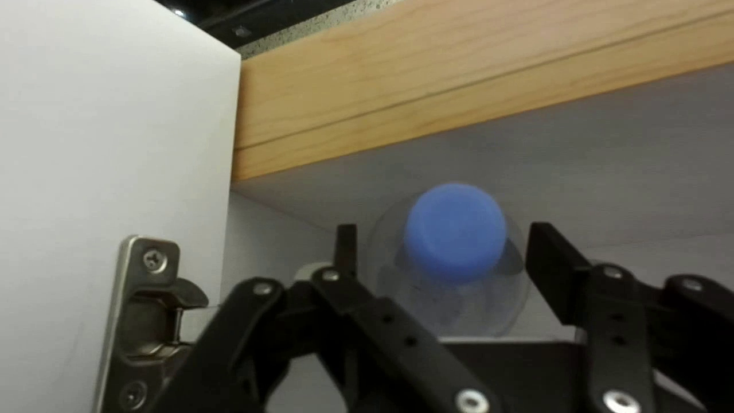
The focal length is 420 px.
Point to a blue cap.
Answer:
[456,229]

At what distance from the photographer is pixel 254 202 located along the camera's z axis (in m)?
0.222

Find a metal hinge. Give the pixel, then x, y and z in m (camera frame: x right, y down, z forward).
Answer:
(149, 310), at (-0.082, 0.038, 0.156)

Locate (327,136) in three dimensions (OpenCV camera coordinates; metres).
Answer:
(-0.018, -0.030, 0.180)

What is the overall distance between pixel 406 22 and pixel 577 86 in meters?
0.076

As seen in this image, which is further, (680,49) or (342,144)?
(342,144)

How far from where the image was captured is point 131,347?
0.144 meters

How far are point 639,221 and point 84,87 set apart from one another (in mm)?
321

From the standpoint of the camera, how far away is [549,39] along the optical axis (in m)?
0.149

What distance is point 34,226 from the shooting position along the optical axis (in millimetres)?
126

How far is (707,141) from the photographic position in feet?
0.561

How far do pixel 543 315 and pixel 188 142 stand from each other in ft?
1.073

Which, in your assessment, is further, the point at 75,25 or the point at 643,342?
the point at 75,25

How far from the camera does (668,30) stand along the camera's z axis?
0.133 meters

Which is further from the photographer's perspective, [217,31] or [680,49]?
[217,31]

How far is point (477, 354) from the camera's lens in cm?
9.1

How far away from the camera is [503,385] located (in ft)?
0.271

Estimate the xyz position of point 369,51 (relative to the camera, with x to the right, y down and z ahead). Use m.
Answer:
(0.000, -0.068, 0.183)

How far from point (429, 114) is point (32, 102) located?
132 millimetres
